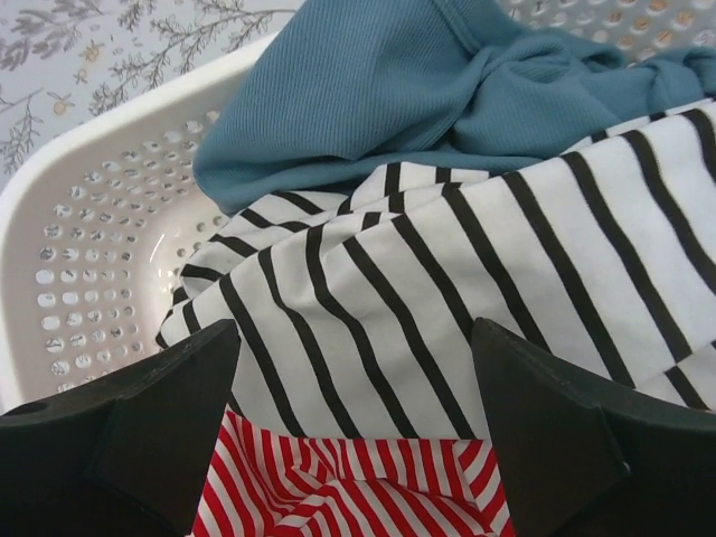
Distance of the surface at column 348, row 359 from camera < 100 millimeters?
no

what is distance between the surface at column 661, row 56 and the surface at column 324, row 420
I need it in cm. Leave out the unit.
18.4

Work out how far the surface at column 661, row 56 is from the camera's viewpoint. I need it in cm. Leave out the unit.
16.2

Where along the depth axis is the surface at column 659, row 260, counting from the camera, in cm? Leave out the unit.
13.0

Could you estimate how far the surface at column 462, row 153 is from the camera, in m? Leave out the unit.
0.173

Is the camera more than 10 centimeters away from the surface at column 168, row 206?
yes

